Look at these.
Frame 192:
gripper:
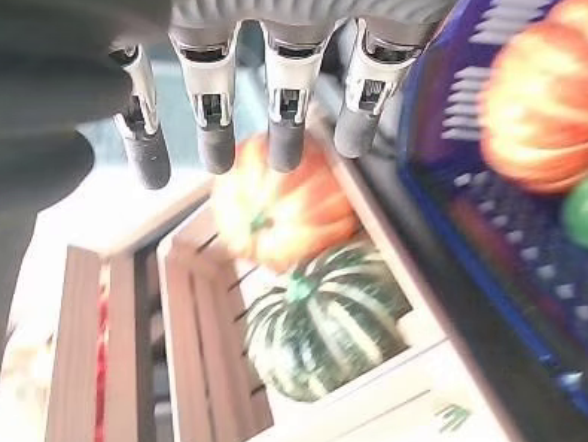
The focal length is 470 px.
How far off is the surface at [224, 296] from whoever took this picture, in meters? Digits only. 0.889
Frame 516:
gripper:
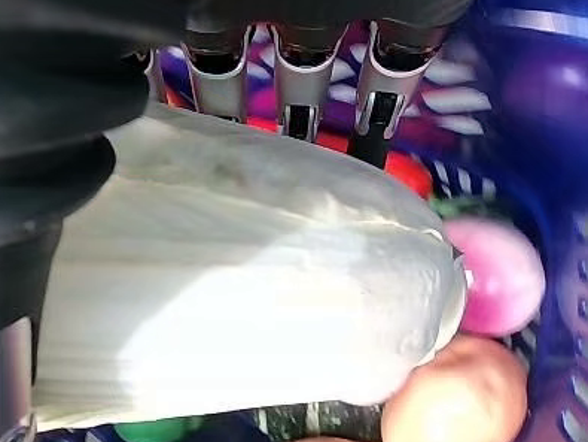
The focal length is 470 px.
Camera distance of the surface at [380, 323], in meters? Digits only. 0.108
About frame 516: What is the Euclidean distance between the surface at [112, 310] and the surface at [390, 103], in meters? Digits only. 0.109
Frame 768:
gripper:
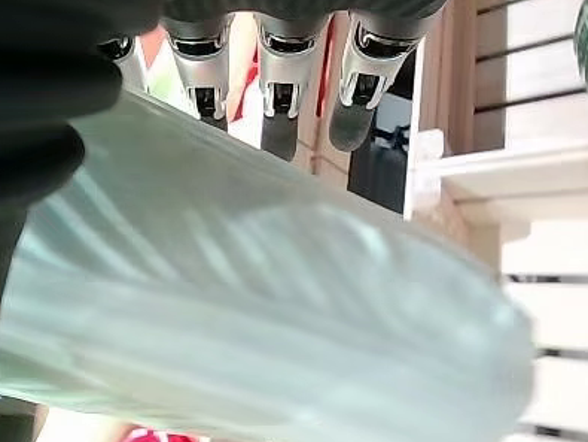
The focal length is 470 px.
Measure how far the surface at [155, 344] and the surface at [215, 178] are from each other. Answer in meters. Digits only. 0.036
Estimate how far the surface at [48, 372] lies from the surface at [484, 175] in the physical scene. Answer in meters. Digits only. 0.450
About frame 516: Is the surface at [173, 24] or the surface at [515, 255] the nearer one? surface at [173, 24]
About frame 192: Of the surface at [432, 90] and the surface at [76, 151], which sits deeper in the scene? surface at [432, 90]
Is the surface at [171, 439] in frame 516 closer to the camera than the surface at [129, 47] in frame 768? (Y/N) N
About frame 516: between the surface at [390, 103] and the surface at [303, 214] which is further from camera surface at [390, 103]
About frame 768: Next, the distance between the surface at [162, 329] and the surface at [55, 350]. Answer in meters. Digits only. 0.021
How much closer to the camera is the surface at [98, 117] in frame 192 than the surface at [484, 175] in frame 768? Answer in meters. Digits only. 0.392
